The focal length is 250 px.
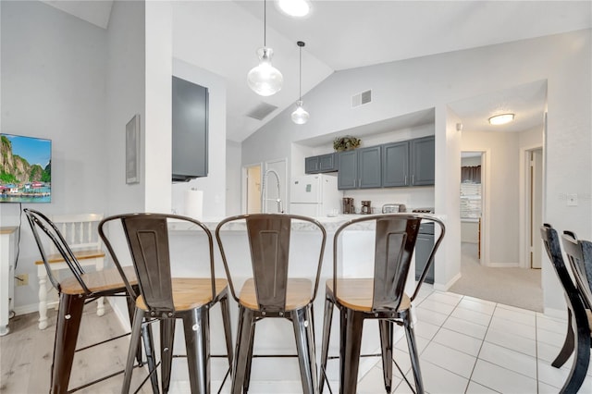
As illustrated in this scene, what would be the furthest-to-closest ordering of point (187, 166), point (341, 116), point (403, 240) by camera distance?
point (341, 116), point (187, 166), point (403, 240)

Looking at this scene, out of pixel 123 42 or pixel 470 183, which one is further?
pixel 470 183

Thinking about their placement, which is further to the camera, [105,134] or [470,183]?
[470,183]

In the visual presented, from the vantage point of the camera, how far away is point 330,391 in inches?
45.7

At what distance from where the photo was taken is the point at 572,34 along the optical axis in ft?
7.93

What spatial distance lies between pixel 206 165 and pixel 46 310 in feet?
6.64

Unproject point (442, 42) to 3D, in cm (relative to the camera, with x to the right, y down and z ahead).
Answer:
(175, -185, 299)

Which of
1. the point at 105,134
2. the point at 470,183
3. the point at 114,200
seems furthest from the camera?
the point at 470,183

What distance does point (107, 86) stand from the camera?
117 inches

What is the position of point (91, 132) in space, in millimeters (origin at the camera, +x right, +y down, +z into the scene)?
(-2470, -775, 3016)

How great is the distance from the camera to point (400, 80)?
367 cm

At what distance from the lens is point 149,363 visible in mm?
1385

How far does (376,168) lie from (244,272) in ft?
11.1

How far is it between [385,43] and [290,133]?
2.56 metres

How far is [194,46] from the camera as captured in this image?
3338 millimetres

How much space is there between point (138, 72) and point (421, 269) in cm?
397

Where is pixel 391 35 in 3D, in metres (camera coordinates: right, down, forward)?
(1.17, -1.98, 3.06)

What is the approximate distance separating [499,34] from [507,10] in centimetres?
38

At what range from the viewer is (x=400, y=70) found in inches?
144

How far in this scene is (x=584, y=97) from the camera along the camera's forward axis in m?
2.36

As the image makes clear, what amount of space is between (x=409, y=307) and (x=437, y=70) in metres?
3.38

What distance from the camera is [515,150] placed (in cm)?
438

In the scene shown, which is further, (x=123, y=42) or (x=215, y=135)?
(x=215, y=135)
